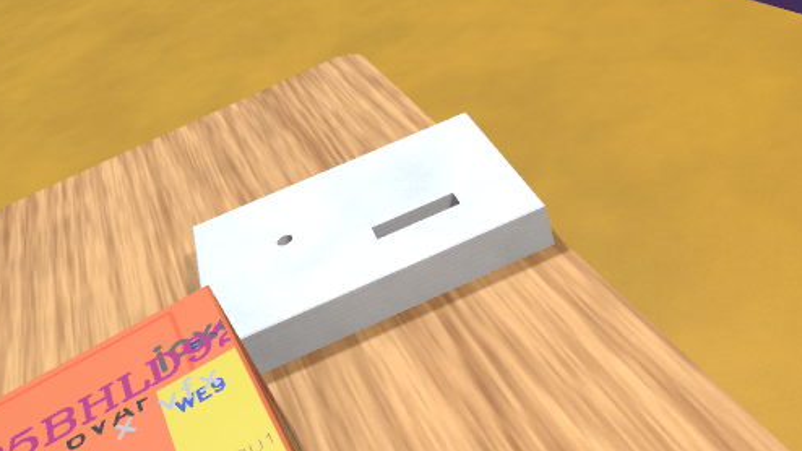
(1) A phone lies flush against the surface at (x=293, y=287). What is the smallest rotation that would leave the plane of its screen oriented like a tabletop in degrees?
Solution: 0
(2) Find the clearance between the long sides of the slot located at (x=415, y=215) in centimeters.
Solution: 0.8
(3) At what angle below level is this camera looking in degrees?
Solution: 35
